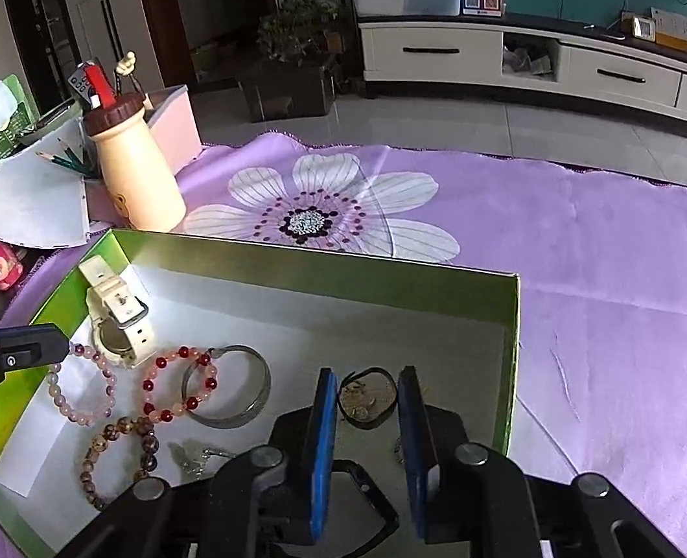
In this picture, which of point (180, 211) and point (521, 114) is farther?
point (521, 114)

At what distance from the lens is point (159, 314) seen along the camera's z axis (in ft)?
0.940

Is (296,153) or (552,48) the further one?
(552,48)

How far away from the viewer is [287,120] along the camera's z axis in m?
1.674

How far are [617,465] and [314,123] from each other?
164.8cm

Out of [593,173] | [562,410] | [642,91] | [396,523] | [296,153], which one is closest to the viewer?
[396,523]

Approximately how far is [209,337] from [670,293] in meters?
0.349

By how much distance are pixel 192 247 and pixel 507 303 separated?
186 millimetres

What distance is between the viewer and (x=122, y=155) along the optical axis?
312 mm

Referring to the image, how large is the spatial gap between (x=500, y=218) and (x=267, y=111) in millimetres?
1594

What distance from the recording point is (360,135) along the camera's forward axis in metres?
1.465

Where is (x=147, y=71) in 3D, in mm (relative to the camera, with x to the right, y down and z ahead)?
(-1317, -1356, 2149)

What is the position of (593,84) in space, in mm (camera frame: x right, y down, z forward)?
(1034, -824, 1287)

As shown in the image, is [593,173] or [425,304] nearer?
[425,304]

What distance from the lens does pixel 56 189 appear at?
1.173 feet

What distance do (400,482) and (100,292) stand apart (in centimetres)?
20.9

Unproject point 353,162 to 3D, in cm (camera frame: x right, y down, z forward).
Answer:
(1.0, -12.4, 41.2)

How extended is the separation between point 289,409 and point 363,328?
65mm

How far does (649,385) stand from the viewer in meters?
0.188

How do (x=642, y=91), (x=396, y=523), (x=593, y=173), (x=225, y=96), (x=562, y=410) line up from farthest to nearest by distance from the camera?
(x=225, y=96)
(x=642, y=91)
(x=593, y=173)
(x=562, y=410)
(x=396, y=523)

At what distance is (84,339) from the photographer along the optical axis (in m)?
0.244

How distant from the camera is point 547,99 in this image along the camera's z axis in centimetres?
144.9

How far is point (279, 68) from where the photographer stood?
156.3 centimetres
